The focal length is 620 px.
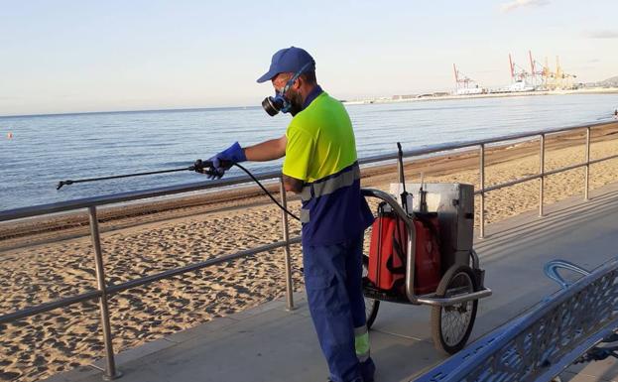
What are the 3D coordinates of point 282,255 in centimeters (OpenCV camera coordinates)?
(-35, 84, 812)

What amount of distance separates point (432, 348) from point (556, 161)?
1961 cm

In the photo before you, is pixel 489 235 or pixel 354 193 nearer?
pixel 354 193

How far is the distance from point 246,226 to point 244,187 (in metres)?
7.57

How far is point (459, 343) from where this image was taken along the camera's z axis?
3828mm

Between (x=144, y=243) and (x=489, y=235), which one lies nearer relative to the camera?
(x=489, y=235)

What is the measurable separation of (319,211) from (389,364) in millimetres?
1193

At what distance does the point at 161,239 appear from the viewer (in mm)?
10203

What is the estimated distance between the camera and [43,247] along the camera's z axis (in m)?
10.6

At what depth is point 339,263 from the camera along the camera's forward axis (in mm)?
3006

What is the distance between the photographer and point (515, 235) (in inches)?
269

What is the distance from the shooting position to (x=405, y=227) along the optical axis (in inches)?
140

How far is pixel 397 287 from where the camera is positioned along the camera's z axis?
3584 millimetres

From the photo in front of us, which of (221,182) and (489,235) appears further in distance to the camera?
(489,235)

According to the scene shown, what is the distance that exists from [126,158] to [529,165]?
20381 mm

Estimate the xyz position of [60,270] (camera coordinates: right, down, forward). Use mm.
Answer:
(-3303, 1053, 8258)

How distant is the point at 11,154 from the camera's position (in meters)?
37.1

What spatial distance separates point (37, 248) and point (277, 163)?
1383 centimetres

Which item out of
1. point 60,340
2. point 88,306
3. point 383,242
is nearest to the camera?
point 383,242

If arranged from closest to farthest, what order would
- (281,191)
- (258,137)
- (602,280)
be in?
(602,280), (281,191), (258,137)

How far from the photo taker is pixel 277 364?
3.67 metres

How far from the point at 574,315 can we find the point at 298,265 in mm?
5089

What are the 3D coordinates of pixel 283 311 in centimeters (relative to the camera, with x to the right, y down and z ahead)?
(-19, 90, 468)
